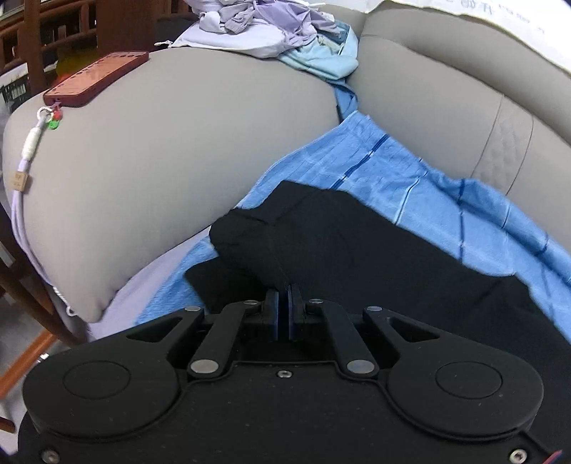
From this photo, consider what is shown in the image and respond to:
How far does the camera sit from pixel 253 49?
0.377m

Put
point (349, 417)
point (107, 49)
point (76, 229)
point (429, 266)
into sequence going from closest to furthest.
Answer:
point (349, 417) → point (76, 229) → point (429, 266) → point (107, 49)

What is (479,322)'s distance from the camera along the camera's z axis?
209 millimetres

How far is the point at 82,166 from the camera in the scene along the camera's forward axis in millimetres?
196

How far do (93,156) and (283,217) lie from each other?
208mm

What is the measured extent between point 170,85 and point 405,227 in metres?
0.363

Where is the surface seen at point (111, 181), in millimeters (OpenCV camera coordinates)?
(-169, -44, 217)

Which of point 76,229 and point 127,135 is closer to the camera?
point 76,229

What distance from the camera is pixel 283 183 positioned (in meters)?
0.310

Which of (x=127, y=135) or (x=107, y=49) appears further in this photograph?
(x=107, y=49)

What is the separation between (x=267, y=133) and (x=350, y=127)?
178mm

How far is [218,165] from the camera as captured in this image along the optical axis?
0.307 metres

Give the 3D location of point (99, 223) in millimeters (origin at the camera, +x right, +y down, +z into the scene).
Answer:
(-176, -2, 208)

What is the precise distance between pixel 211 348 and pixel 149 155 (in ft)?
0.801

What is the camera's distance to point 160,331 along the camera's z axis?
0.079 metres

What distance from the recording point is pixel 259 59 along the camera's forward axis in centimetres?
39.7

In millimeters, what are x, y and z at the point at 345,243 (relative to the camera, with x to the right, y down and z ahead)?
(63, 18, 273)

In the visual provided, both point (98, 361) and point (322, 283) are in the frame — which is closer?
point (98, 361)

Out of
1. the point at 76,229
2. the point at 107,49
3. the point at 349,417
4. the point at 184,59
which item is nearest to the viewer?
the point at 349,417

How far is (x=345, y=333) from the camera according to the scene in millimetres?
77

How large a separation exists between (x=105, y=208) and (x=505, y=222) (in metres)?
0.605

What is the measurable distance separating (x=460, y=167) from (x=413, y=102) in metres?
0.157

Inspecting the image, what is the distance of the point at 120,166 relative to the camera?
0.738 feet
